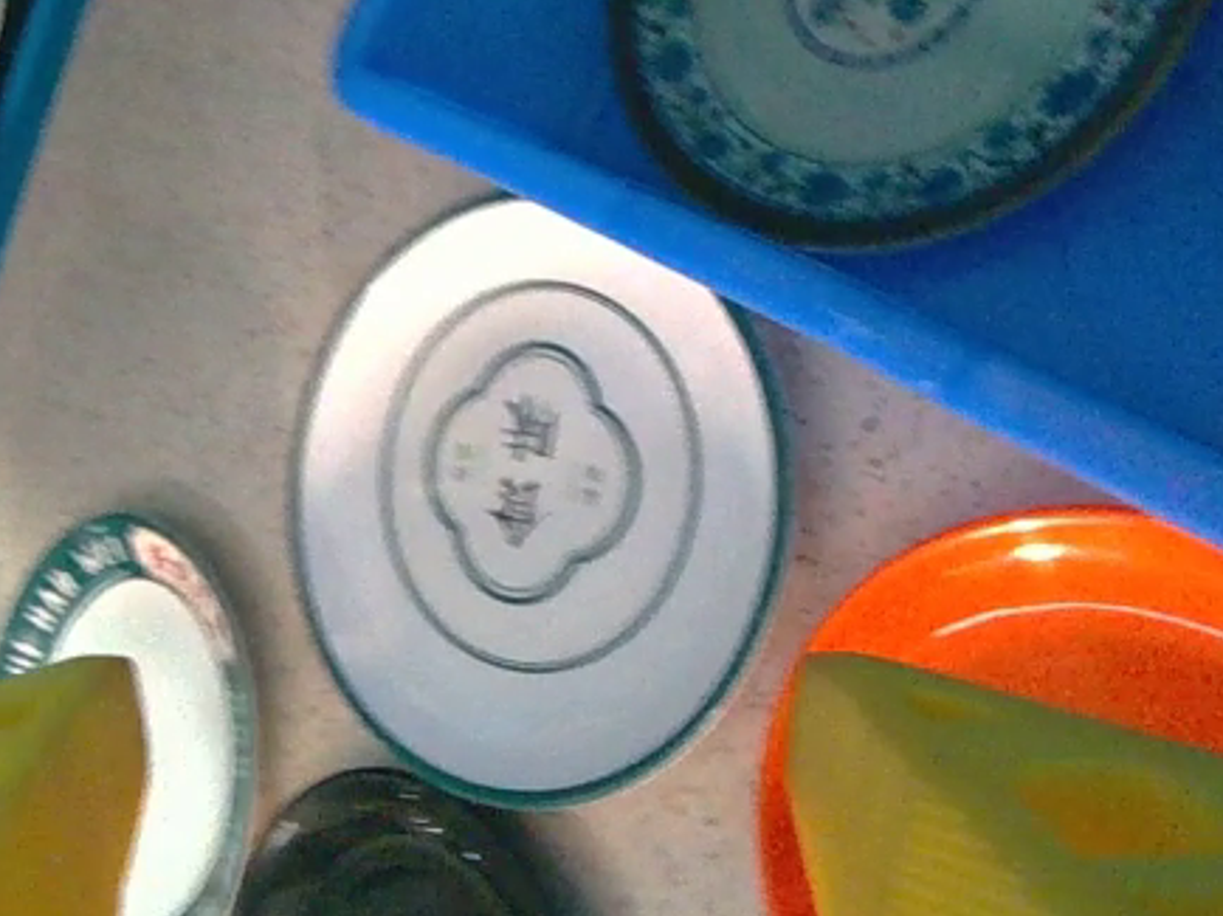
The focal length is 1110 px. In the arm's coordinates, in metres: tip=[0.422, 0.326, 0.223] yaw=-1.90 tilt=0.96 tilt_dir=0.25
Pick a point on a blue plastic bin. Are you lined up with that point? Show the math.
Blue plastic bin: pixel (1137, 325)
Where the gripper would land if lowered vertically: (1030, 660)
Offset right in the image ≈ 0.033 m
Offset up in the image ≈ 0.070 m
Image right, in the arm's axes = (cos(yaw), sin(yaw)) = (cos(-1.90), sin(-1.90)) = (-0.323, -0.946)
Image up, in the arm's axes = (-sin(yaw), cos(yaw)) = (0.946, -0.323)
Move = offset right × image right + offset up × image up = 0.033 × (-0.323, -0.946) + 0.070 × (0.946, -0.323) = (0.056, -0.054) m
New position = tip + move = (0.422, 0.326) + (0.056, -0.054) = (0.478, 0.272) m
Length of the move = √(0.056² + (-0.054)²) = 0.078 m
Lined up (within 0.02 m)? 0.078 ≥ 0.02, so no
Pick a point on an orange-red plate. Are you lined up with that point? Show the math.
Orange-red plate: pixel (1094, 613)
Where the gripper would land if lowered vertically: (1030, 660)
Offset right in the image ≈ 0.015 m
Offset up in the image ≈ 0.009 m
Image right, in the arm's axes = (cos(yaw), sin(yaw)) = (cos(-1.90), sin(-1.90)) = (-0.323, -0.946)
Image up, in the arm's axes = (-sin(yaw), cos(yaw)) = (0.946, -0.323)
Move = offset right × image right + offset up × image up = 0.015 × (-0.323, -0.946) + 0.009 × (0.946, -0.323) = (0.004, -0.017) m
New position = tip + move = (0.422, 0.326) + (0.004, -0.017) = (0.426, 0.309) m
Length of the move = √(0.004² + (-0.017)²) = 0.017 m
Lined up (within 0.02 m)? 0.017 < 0.02, so yes
